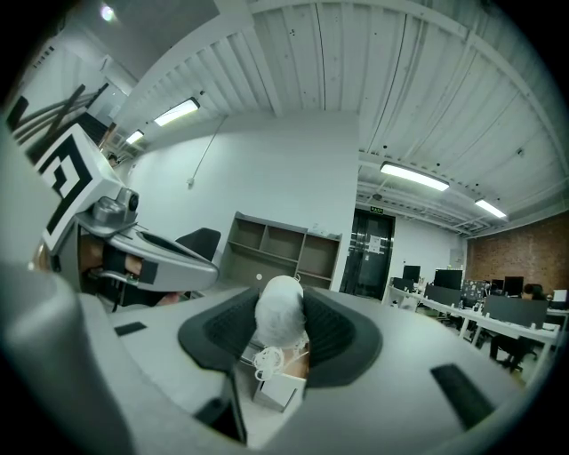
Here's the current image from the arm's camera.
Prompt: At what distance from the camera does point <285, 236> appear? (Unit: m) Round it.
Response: 1.11 meters

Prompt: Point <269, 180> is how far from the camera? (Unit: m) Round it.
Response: 1.26 meters

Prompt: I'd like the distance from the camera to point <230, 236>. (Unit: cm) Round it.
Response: 111 centimeters

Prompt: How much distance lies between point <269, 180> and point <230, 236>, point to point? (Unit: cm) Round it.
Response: 64 centimeters

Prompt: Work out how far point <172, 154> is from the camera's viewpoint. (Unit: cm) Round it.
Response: 192 centimeters

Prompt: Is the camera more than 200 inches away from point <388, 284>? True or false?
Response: false

